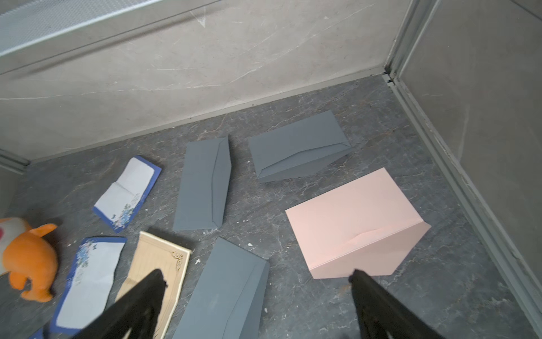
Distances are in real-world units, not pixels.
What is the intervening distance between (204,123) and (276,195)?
0.292 meters

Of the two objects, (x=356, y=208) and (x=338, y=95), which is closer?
(x=356, y=208)

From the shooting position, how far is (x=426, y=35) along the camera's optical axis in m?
0.432

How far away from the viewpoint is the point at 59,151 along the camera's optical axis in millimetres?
616

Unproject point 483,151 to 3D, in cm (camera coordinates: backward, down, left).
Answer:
(-37.2, -3.4, -43.7)

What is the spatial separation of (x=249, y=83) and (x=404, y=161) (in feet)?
1.317

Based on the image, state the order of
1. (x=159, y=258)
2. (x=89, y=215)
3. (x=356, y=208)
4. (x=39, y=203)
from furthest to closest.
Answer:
(x=39, y=203)
(x=89, y=215)
(x=159, y=258)
(x=356, y=208)

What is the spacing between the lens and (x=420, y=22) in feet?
1.386

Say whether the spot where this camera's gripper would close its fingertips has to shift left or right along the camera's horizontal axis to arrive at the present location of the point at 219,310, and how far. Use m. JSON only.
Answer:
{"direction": "left", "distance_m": 0.076}

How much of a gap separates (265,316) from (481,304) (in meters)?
0.330

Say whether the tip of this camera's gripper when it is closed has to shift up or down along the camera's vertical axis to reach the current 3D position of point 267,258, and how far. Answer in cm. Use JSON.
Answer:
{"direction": "down", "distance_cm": 10.8}

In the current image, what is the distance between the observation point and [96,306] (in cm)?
38.7

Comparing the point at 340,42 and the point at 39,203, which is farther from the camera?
the point at 39,203

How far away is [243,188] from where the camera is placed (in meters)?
0.433

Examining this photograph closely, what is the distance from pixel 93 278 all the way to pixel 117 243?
0.074 meters

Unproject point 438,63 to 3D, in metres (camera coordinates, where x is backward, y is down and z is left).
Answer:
(-0.423, -0.221, -0.398)

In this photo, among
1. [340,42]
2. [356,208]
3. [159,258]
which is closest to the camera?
[356,208]

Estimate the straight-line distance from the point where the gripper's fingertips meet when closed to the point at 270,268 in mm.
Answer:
288

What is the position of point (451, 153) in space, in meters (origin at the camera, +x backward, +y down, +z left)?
(-0.423, -0.035, -0.426)

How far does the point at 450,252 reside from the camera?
12.49 inches

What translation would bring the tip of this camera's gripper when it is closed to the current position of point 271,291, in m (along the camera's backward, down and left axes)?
(-0.245, 0.152, -0.018)

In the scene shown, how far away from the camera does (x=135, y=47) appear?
0.403m

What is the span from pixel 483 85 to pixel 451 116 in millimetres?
77

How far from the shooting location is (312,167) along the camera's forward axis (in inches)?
16.60

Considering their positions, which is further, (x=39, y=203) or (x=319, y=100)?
(x=39, y=203)

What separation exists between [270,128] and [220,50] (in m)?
0.200

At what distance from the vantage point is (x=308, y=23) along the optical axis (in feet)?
1.336
